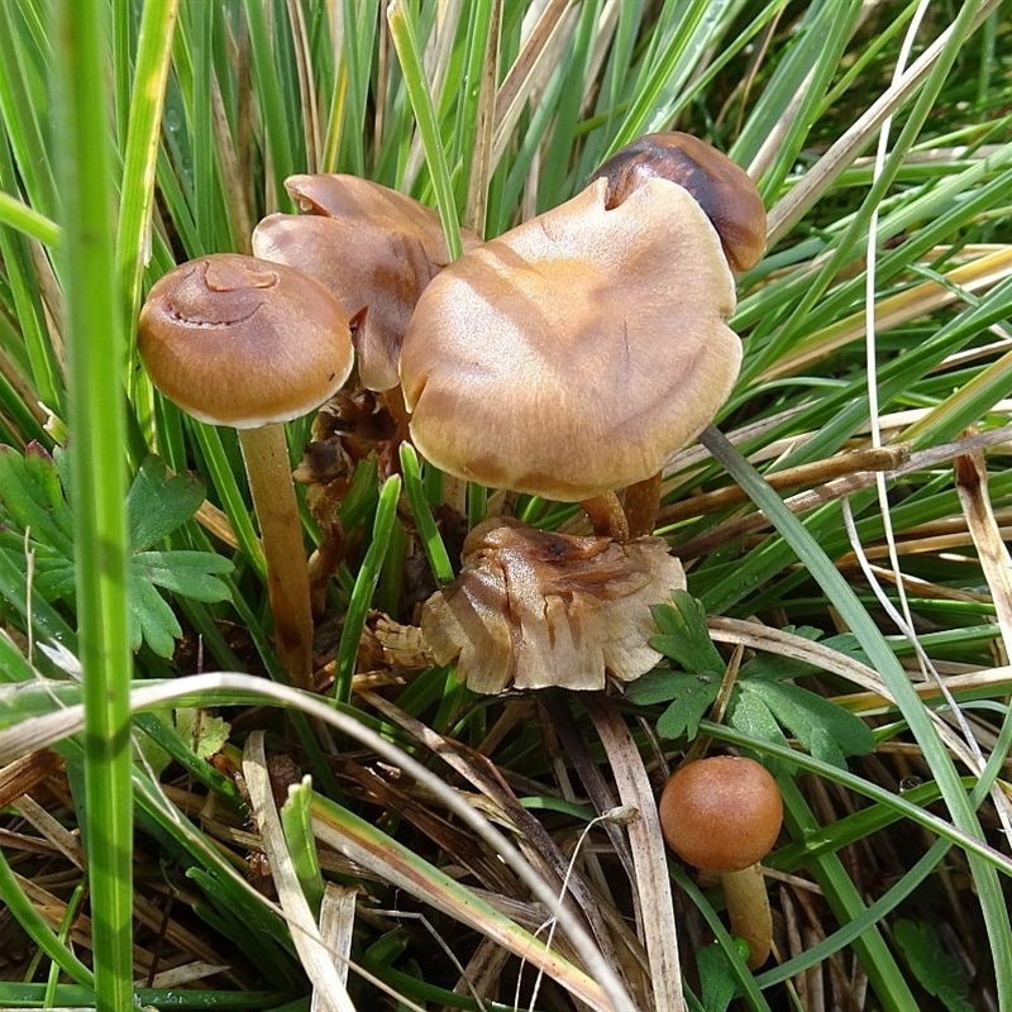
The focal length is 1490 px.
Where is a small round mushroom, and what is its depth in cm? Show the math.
Position in the image: (252, 390)
Edge pixels: (222, 253), (305, 686)
Apparent size = √((305 − 222)² + (686 − 253)²) = 441 px
Physical size ≈ 6.1 cm
Distance = focal length × physical size ÷ apparent size = 1490 × 6.1 ÷ 441 = 20.6 cm
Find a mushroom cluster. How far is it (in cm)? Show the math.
Position in the image: (482, 376)
Edge pixels: (153, 376), (735, 376)
Apparent size = 735 − 153 = 582 px
Physical size ≈ 8.4 cm
Distance = focal length × physical size ÷ apparent size = 1490 × 8.4 ÷ 582 = 21.5 cm
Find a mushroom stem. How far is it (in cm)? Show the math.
Position in the image: (280, 545)
Edge pixels: (262, 426), (302, 687)
Apparent size = √((302 − 262)² + (687 − 426)²) = 264 px
Physical size ≈ 4.2 cm
Distance = focal length × physical size ÷ apparent size = 1490 × 4.2 ÷ 264 = 23.7 cm
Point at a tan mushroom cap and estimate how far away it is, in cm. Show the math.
Position in the image: (576, 345)
Edge pixels: (419, 447), (720, 252)
Apparent size = √((720 − 419)² + (447 − 252)²) = 359 px
Physical size ≈ 5.1 cm
Distance = focal length × physical size ÷ apparent size = 1490 × 5.1 ÷ 359 = 21.2 cm
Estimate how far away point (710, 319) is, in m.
0.21
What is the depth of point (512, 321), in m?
0.21
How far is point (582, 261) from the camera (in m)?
0.22
